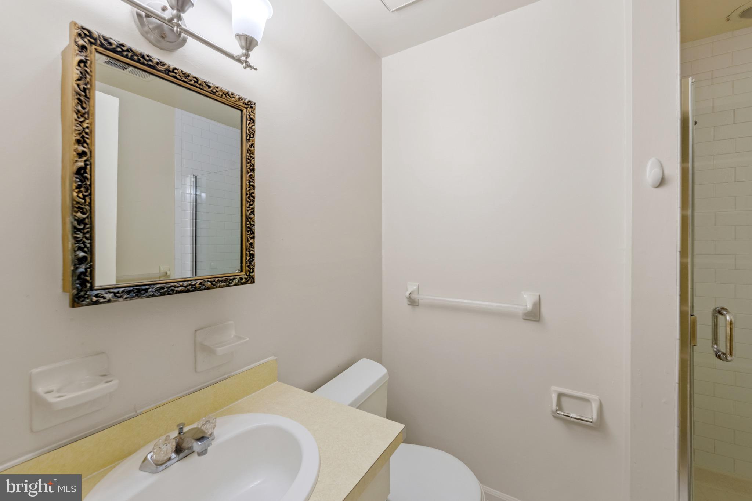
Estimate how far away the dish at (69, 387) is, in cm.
62.2
